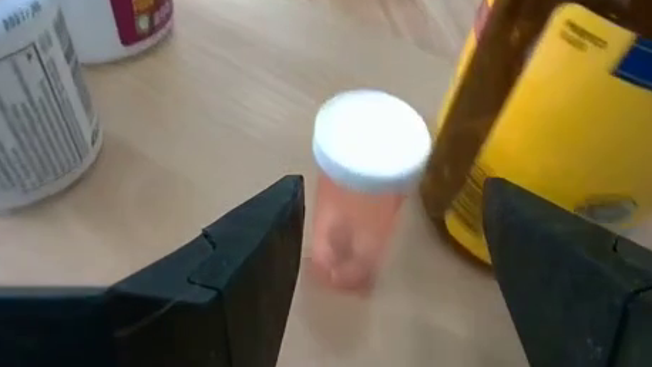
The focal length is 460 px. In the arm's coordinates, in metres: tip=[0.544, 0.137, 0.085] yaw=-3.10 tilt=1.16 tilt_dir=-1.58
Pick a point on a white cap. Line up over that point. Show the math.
White cap: pixel (372, 135)
Going straight down, the gripper lands at: (403, 198)
Gap right in the picture: about -0.009 m
Gap up in the picture: about 0.010 m
Picture right, in the arm's axes = (cos(yaw), sin(yaw)) = (cos(-3.10), sin(-3.10)) = (-0.999, -0.042)
Picture up, in the arm's axes = (-sin(yaw), cos(yaw)) = (0.042, -0.999)
Move = gap right * picture right + gap up * picture up = -0.009 * (-0.999, -0.042) + 0.010 * (0.042, -0.999) = (0.009, -0.010) m
Target = tip + move = (0.544, 0.137) + (0.009, -0.010) = (0.553, 0.127) m
Distance to move = sqrt(0.009^2 + (-0.010)^2) = 0.013 m
Lined up before moving (within 0.02 m)? 0.013 < 0.02, so yes
